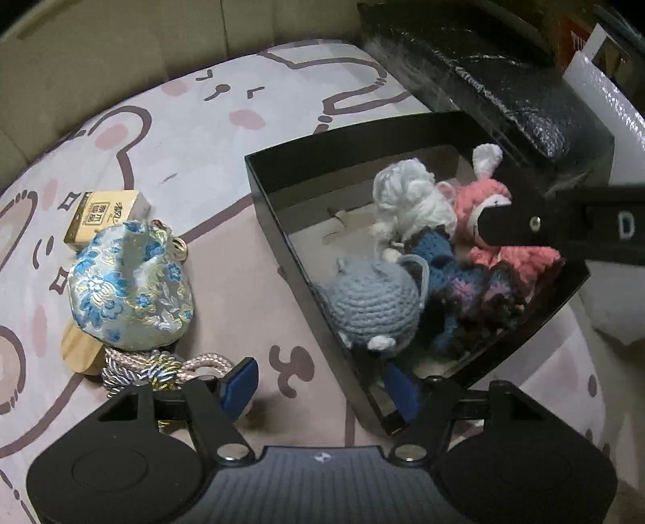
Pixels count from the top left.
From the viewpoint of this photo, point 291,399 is 0.190m away.
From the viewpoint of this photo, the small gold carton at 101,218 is 0.200m away.
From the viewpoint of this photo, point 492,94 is 0.225m away.
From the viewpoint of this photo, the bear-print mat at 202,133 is 0.266m away.
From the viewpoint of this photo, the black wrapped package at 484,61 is 0.237m away.
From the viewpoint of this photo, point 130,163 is 0.251m away.
